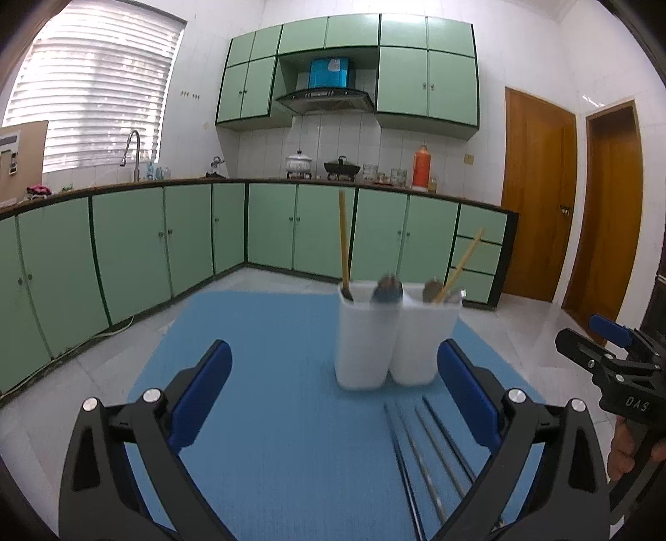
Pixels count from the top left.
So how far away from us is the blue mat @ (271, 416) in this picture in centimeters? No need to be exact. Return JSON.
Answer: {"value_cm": 24}
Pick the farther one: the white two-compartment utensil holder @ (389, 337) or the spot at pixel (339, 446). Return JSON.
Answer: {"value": "white two-compartment utensil holder @ (389, 337)"}
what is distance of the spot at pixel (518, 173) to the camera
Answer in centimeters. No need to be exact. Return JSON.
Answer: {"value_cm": 175}
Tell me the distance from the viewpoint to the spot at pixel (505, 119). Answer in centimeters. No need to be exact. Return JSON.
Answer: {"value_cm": 163}
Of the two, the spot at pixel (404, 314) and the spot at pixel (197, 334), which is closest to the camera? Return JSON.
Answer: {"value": "spot at pixel (404, 314)"}
